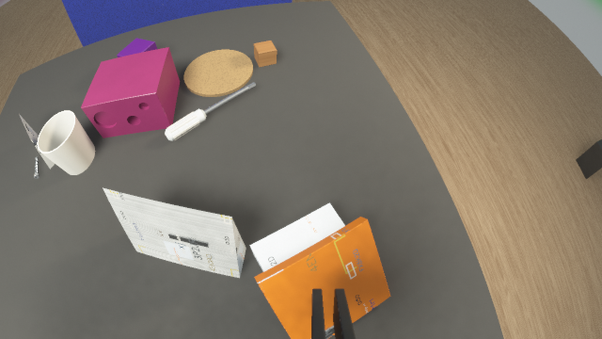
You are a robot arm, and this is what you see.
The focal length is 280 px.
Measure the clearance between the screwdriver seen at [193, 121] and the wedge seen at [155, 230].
Around 3.5 inches.
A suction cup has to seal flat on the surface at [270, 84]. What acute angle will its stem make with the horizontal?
Around 90°.
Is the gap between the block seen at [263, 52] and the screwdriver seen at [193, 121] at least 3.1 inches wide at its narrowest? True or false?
False.
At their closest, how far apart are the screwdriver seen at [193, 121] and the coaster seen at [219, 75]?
Around 0.3 inches.
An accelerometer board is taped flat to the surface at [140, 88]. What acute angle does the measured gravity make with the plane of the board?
Around 90°.
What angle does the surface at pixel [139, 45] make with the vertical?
Around 90°.
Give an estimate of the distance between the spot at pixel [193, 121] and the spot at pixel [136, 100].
Around 2.4 inches.
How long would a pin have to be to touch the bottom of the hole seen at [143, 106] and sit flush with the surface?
Around 0.2 inches.
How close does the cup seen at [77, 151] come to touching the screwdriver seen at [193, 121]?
Around 3.6 inches.
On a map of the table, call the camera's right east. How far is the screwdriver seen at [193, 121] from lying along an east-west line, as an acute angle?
Around 42°.
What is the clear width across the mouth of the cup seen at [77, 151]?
Around 2.0 inches.
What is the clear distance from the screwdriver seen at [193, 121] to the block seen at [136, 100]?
Around 0.2 inches.
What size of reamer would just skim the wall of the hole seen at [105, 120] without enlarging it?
Around 1.1 inches.
